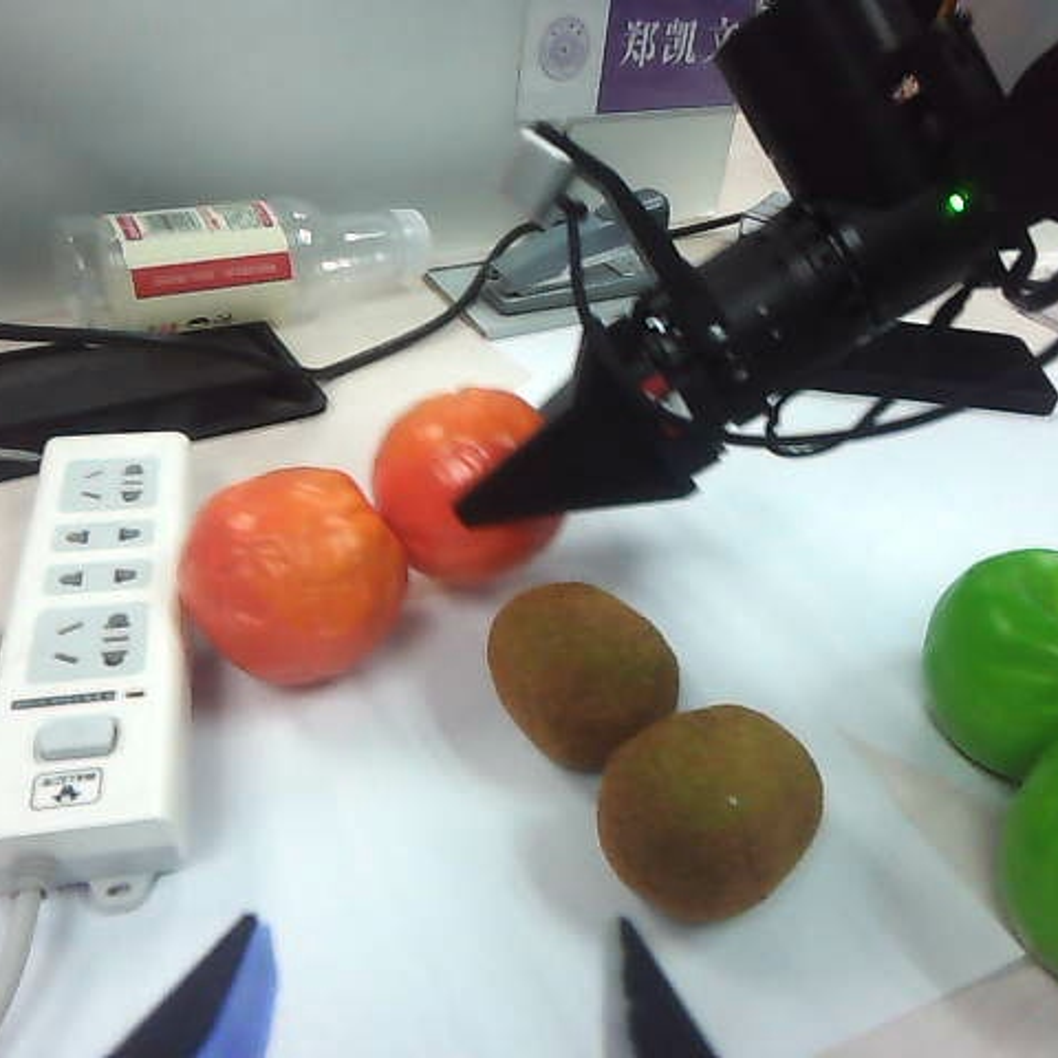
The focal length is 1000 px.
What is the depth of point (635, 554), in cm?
44.1
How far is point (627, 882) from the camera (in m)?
0.296
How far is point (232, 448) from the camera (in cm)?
47.3
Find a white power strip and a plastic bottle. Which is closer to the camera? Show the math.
White power strip: at (80, 781), depth ≈ 28.2 cm
Plastic bottle: at (261, 258), depth ≈ 52.8 cm
Depths: 28.2 < 52.8
Closer: white power strip
